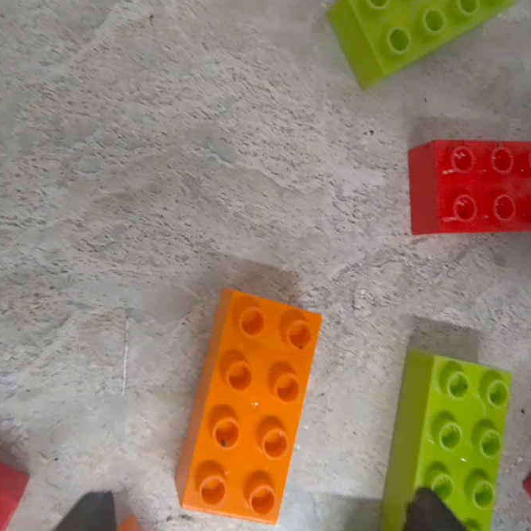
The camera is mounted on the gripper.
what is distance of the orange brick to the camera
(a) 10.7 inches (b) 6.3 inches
(b)
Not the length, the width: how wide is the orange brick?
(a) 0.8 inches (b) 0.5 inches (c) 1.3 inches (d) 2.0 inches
(c)
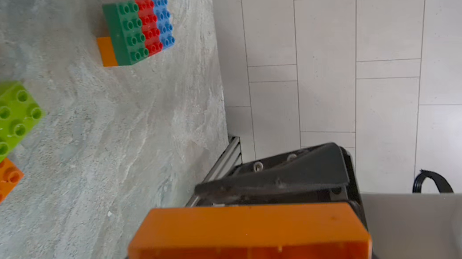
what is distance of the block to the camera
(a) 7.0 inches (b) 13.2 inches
(b)
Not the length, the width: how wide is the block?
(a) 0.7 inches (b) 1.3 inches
(b)
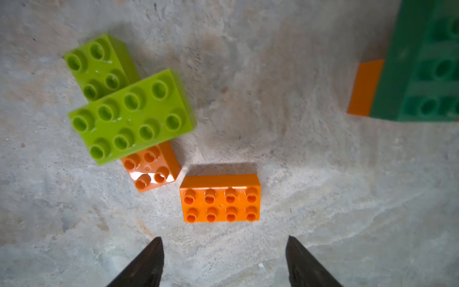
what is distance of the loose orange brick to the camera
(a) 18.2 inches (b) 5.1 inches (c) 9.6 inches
(b)
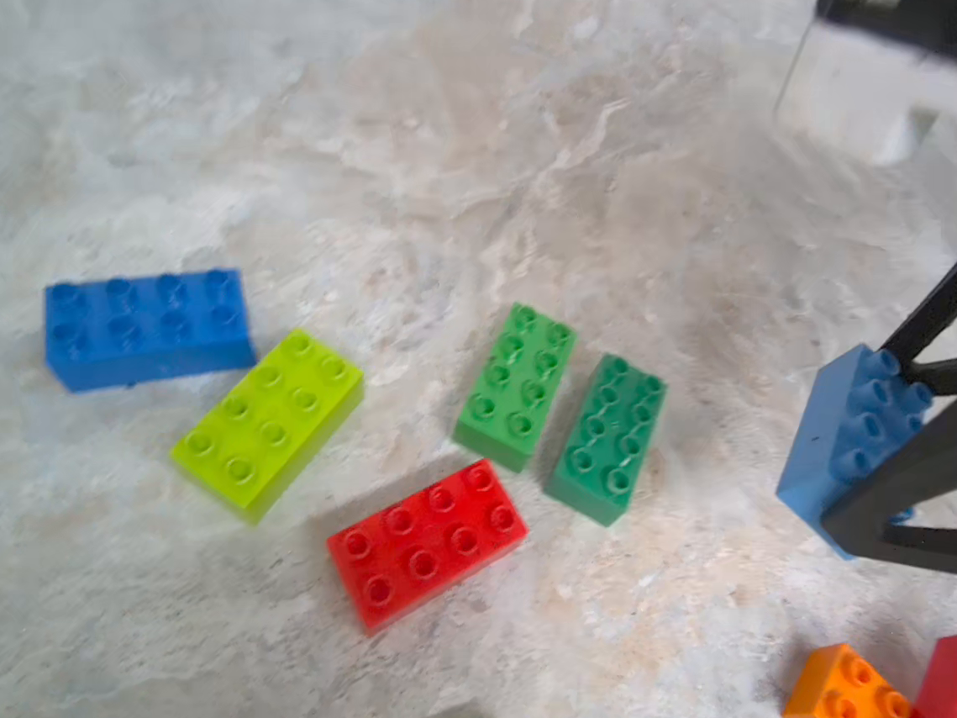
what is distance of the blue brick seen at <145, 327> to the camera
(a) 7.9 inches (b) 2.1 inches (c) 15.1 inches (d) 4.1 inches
(a)
